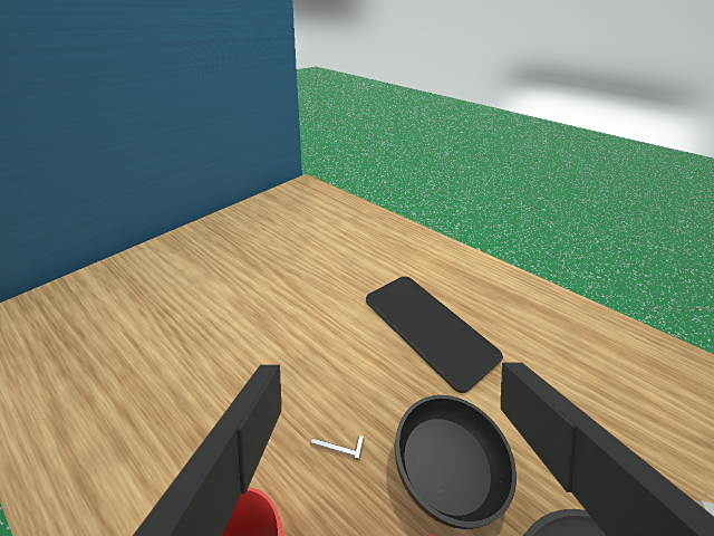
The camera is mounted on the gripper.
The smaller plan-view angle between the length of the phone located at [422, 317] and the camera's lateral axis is 53°.
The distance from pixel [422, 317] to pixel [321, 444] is 18.0 cm.
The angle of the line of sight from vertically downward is 49°.
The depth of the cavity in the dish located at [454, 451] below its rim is 2.4 cm.
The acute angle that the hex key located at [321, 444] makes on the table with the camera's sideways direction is 14°.
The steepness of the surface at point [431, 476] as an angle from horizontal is 0°.
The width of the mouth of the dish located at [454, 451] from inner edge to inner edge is 8.7 cm.
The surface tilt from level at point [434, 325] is 0°.
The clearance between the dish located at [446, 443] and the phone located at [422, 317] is 2.8 cm.
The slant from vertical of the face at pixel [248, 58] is 0°.
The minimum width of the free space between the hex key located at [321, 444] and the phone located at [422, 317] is 10.3 cm.
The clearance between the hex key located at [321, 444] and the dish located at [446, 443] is 3.0 cm.
